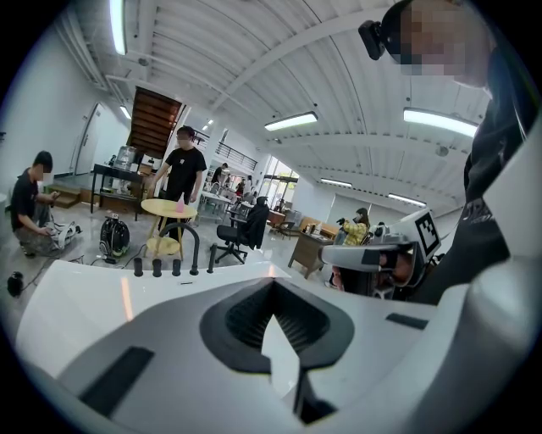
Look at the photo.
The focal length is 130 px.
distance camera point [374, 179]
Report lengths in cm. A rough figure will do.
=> 304 centimetres
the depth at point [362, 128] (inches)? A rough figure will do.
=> 62 inches
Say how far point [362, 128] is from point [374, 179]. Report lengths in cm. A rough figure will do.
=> 213 centimetres
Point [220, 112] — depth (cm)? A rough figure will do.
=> 224 centimetres
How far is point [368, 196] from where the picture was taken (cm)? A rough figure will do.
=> 410 centimetres
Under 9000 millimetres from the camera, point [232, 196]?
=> yes
